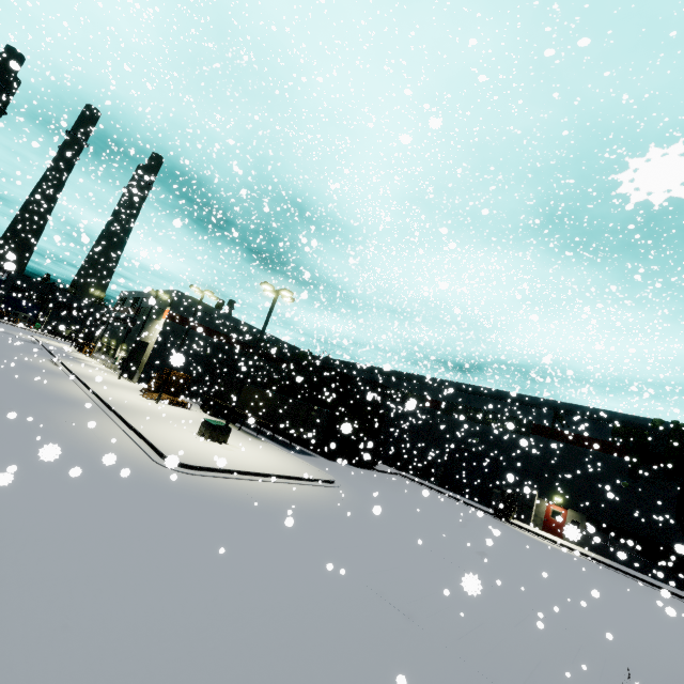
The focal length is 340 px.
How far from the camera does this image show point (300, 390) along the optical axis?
120 feet

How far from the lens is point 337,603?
8.01 m

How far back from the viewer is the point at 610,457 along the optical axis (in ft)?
88.8

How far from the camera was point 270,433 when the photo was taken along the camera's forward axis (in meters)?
34.7

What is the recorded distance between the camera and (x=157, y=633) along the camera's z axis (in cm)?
545

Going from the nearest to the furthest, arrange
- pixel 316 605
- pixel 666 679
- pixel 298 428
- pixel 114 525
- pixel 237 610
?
pixel 237 610, pixel 316 605, pixel 114 525, pixel 666 679, pixel 298 428

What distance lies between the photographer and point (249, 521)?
36.3 feet

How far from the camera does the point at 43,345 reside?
43906 mm

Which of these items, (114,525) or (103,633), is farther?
(114,525)

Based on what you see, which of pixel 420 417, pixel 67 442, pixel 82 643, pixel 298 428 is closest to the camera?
pixel 82 643

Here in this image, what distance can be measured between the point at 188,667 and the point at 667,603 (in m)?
26.4

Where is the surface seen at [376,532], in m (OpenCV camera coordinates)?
(1.44, 7.93, 14.21)

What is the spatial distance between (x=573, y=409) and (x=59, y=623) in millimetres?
34473

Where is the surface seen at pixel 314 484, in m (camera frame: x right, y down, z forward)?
(-1.49, 7.80, 18.69)

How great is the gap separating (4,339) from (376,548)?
1895 inches

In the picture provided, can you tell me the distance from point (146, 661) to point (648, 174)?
24.0 ft

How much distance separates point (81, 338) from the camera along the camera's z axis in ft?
229

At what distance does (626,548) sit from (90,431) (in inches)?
1378

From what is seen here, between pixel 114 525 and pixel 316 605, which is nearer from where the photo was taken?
pixel 316 605

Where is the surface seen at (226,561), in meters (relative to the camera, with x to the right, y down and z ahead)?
(-2.78, 5.26, 8.20)

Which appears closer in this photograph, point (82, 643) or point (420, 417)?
point (82, 643)

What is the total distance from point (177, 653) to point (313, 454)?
25.3 metres

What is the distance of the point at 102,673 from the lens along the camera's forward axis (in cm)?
450
